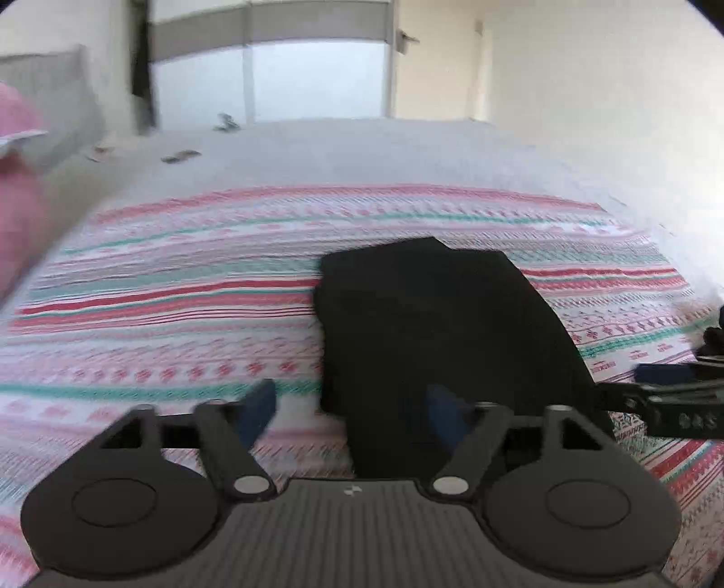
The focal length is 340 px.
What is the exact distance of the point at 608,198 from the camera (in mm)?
726

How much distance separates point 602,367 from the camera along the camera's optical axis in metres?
0.272

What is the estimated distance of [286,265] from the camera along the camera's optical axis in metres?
0.389

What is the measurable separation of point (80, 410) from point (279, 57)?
2.059 metres

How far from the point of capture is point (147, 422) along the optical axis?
3.04 inches

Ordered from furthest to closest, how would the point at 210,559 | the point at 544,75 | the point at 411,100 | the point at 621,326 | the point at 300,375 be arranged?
the point at 411,100 > the point at 544,75 > the point at 621,326 > the point at 300,375 > the point at 210,559

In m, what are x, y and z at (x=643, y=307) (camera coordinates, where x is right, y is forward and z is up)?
(0.414, 0.351, 0.003)

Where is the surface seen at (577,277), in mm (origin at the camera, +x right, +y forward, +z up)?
(308, 393, 44)

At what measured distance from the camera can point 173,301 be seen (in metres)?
0.331

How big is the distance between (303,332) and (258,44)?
79.26 inches

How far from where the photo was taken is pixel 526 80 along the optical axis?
162.2cm

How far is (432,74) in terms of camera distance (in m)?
2.006

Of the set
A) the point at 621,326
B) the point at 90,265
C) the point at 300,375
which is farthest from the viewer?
the point at 90,265

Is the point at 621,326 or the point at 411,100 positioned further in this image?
the point at 411,100

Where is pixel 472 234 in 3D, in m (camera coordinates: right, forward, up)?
(0.172, 0.469, 0.112)

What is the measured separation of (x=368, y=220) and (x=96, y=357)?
0.403 m

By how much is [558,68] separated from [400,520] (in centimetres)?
224.9

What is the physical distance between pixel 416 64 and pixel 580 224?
2.111 meters

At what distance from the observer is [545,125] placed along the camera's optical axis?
5.230 ft

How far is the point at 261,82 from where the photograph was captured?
1.610 m

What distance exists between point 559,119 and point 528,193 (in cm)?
141.1

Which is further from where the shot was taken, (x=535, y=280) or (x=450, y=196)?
(x=450, y=196)
